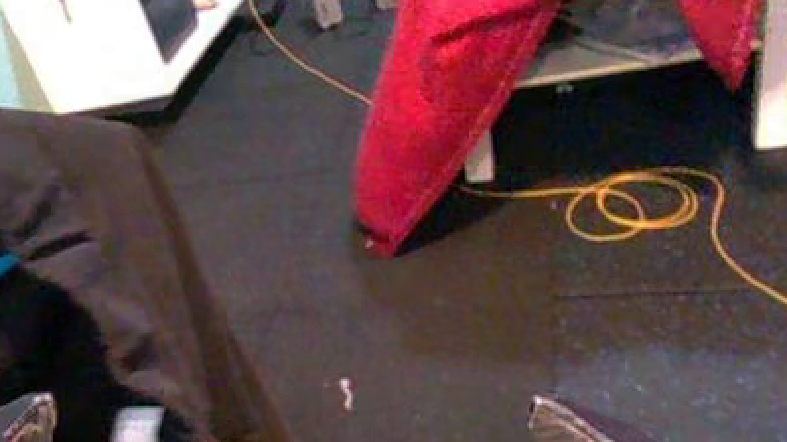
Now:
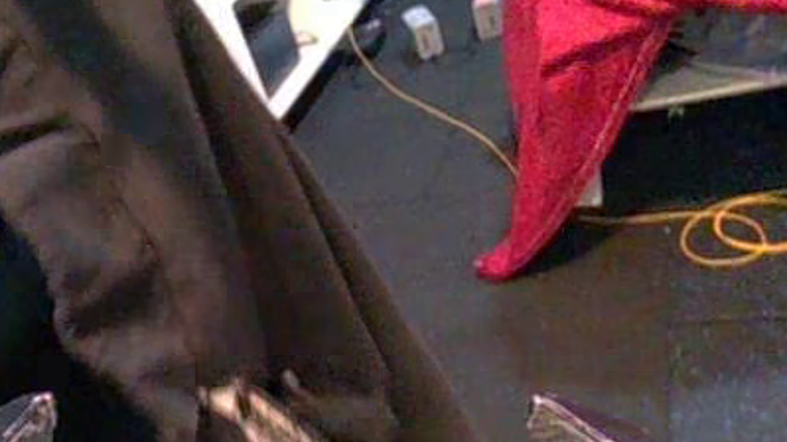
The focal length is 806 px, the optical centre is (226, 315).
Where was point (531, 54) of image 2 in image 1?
[426, 26]
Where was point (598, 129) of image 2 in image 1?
[488, 103]
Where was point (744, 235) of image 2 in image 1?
[624, 212]
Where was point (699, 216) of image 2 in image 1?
[583, 192]
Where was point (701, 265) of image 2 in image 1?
[584, 240]
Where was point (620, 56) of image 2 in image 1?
[511, 30]
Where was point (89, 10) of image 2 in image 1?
moved
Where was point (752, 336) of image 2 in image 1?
[630, 310]
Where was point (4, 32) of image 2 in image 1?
moved
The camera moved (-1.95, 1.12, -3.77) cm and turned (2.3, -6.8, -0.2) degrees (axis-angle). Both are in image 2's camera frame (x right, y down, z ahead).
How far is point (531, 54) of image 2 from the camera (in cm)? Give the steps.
Match in image 1: (426, 26)
Lens distortion: small
With the camera's turn undone = (426, 26) rotated by (-2.3, 6.8, 0.2) degrees = (529, 53)
Disparity in x = 529 - 531 = -2 px, too small to triangulate
Depth ≈ 117.2 cm
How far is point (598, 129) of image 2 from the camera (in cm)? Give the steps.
Match in image 1: (488, 103)
Lens distortion: small
With the camera's turn undone = (488, 103) rotated by (-2.3, 6.8, 0.2) degrees = (596, 129)
Disparity in x = 596 - 598 = -2 px, too small to triangulate
Depth ≈ 113.0 cm
